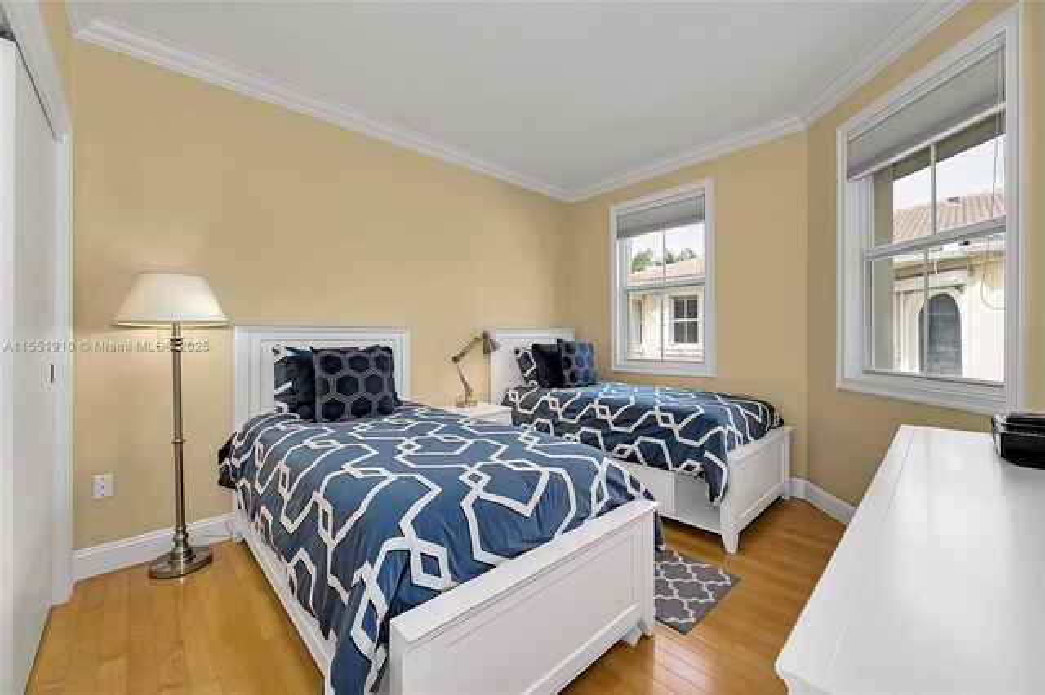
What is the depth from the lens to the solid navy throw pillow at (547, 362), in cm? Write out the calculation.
Edge pixels: (545, 343), (550, 387)
True span across the view ≈ 36.8 cm
Apparent span = √((550 - 545)² + (387 - 343)²) = 44 px
Focal length ≈ 450 px
Distance from the camera = focal length × true span / apparent span = 450 × 36.8 / 44 = 376.4 cm
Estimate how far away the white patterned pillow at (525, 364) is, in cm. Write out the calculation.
Edge pixels: (521, 347), (533, 386)
True span across the view ≈ 35.4 cm
Apparent span = √((533 - 521)² + (386 - 347)²) = 41 px
Distance from the camera = focal length × true span / apparent span = 450 × 35.4 / 41 = 388.5 cm
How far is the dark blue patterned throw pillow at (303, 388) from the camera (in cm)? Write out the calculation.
Edge pixels: (299, 350), (306, 419)
True span across the view ≈ 37.4 cm
Apparent span = √((306 - 299)² + (419 - 350)²) = 69 px
Distance from the camera = focal length × true span / apparent span = 450 × 37.4 / 69 = 243.9 cm
